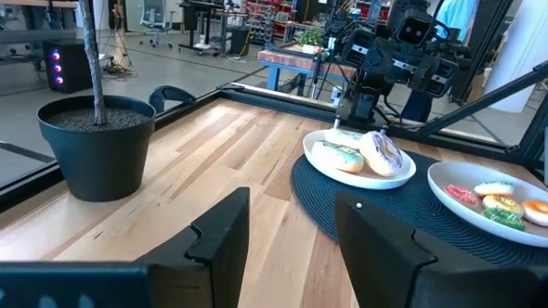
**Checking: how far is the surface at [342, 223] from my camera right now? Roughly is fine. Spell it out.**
Ninety-nine millimetres.

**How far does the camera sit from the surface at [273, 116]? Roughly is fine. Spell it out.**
Seven hundred thirty-one millimetres.

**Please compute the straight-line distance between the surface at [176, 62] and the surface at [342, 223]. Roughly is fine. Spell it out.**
Four thousand five hundred sixty-five millimetres.

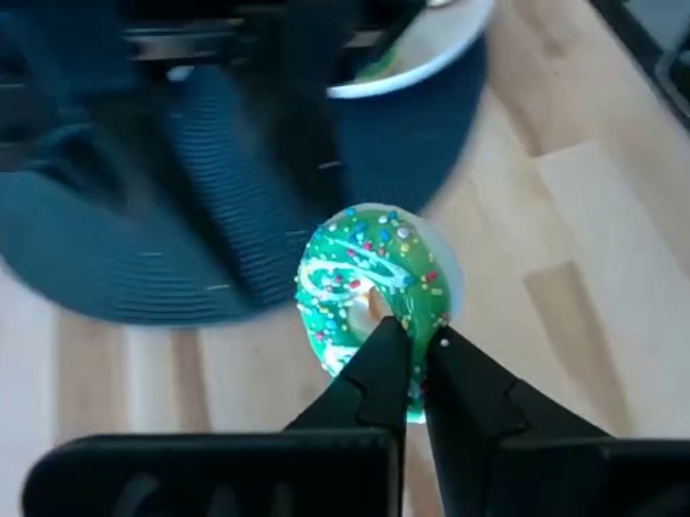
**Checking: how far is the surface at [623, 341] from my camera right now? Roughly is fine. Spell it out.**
Two hundred twenty-eight millimetres.

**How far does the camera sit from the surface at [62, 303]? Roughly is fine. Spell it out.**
Two hundred ninety-six millimetres.

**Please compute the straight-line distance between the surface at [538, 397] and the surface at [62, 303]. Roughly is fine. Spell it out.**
Three hundred four millimetres.

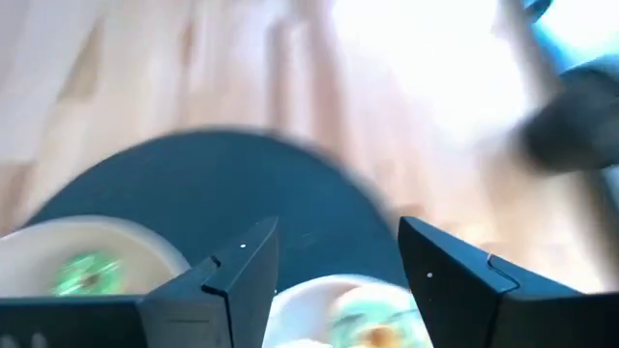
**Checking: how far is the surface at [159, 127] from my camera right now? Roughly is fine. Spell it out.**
Three hundred fourteen millimetres.

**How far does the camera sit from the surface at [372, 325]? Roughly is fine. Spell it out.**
Two hundred forty millimetres.

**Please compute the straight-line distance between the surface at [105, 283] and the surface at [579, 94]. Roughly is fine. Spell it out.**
Four hundred seventy-six millimetres.

